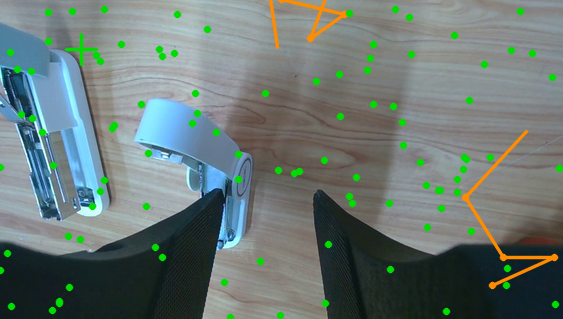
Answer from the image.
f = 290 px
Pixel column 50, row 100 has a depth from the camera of 0.154 m.
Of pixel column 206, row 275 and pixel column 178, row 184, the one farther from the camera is pixel column 178, row 184.
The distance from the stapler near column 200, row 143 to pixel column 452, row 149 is 0.116 m.
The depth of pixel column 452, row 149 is 0.136 m.
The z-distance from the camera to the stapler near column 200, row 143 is 0.100 m.
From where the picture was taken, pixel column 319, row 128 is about 0.147 m away.
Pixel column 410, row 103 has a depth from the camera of 0.133 m.
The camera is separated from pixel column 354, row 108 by 0.140 m.
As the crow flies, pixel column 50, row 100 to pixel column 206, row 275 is 0.130 m.
